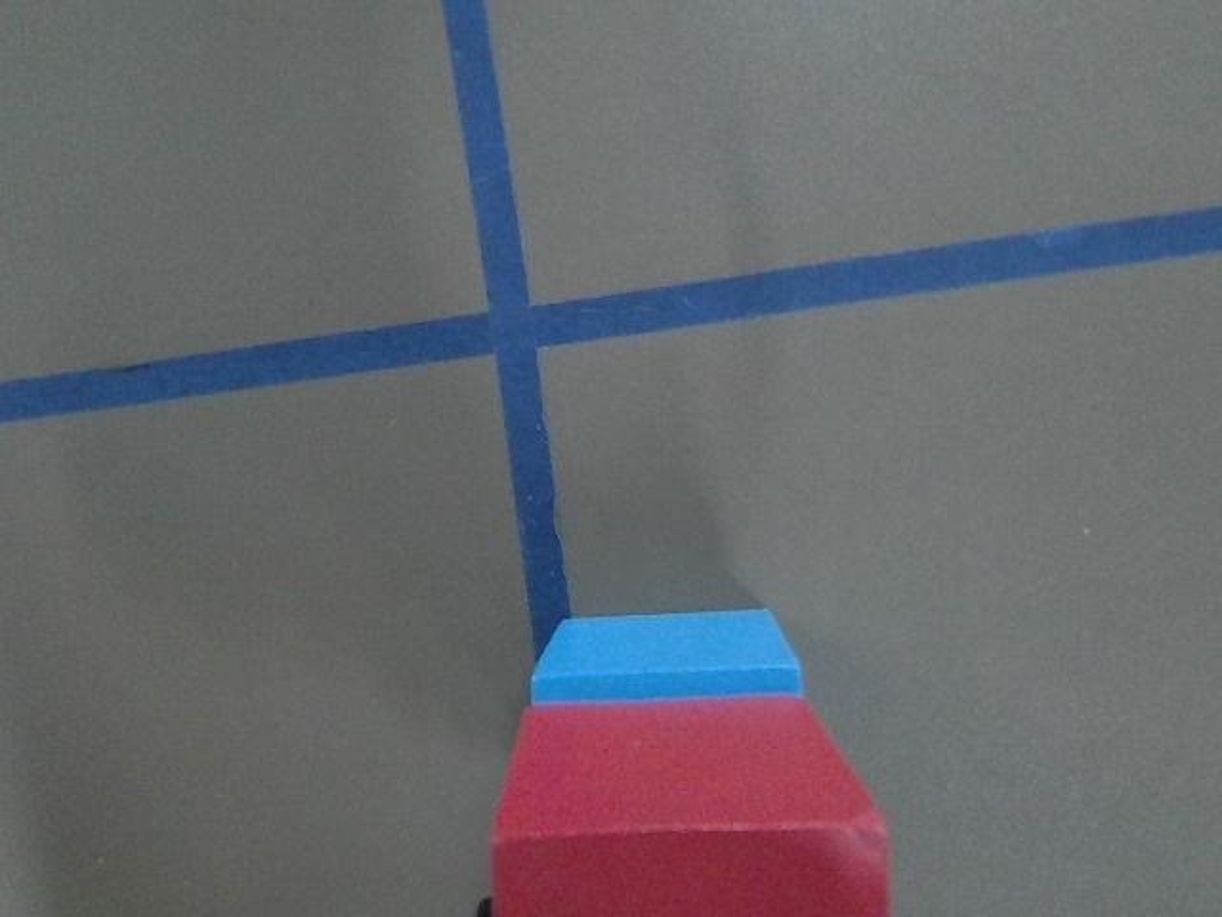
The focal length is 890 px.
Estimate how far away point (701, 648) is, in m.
0.18
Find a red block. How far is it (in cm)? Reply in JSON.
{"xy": [686, 791], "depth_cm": 13.6}
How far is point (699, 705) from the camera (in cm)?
16.4
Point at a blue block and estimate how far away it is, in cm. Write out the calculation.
Pixel: (661, 658)
Opposite edges: (539, 661), (793, 652)
Size in the image = √((793 − 539)² + (661 − 652)²) = 254 px
Physical size ≈ 5.0 cm
Depth = focal length × physical size ÷ size in the image = 890 × 5.0 ÷ 254 = 17.5 cm
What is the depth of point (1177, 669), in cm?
20.7
